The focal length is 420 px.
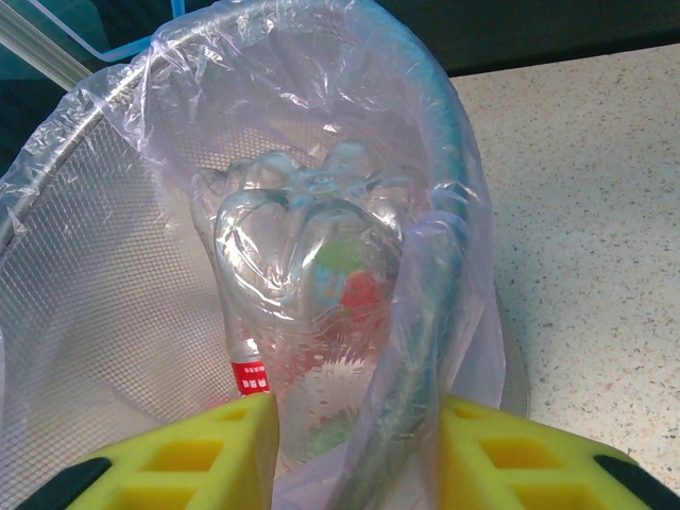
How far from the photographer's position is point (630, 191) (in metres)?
0.34

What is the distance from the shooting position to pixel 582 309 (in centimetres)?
32.6

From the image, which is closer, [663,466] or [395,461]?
[395,461]

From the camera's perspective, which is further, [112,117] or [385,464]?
[112,117]

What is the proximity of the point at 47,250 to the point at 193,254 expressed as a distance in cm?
8.7

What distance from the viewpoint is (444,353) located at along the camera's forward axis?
0.08 metres

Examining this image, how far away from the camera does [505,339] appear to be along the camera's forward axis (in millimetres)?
345

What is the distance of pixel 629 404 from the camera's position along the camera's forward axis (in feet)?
0.94

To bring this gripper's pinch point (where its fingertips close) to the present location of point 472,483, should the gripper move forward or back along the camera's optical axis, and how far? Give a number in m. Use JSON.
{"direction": "back", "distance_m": 0.035}

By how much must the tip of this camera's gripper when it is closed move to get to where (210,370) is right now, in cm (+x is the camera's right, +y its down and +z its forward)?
(-9.8, 4.7, 21.2)

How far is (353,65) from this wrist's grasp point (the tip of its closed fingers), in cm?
13.7

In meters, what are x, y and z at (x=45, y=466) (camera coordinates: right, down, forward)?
(-0.150, 0.105, 0.209)

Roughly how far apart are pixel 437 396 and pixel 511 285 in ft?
1.02

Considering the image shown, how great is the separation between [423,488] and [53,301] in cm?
24.3

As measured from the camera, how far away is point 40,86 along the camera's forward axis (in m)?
0.69

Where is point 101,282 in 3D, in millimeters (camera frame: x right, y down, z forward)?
(-151, 14, 259)

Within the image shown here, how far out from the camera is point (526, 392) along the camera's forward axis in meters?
0.32

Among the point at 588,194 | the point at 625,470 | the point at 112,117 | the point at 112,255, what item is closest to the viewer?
the point at 625,470

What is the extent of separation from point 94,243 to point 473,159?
0.24 m

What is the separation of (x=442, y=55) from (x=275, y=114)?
0.33 metres

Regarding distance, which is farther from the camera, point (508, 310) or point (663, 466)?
point (508, 310)

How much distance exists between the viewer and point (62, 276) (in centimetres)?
24.3

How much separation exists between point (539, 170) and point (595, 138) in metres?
0.06

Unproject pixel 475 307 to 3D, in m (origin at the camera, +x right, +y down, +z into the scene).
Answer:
(0.026, 0.010, 0.082)

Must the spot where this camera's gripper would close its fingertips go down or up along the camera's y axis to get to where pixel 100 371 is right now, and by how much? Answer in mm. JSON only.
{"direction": "down", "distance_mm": 34}

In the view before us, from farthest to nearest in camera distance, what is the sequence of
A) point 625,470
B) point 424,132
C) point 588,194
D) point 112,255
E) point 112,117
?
point 588,194 → point 112,255 → point 112,117 → point 424,132 → point 625,470

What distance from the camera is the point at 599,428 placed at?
0.952 feet
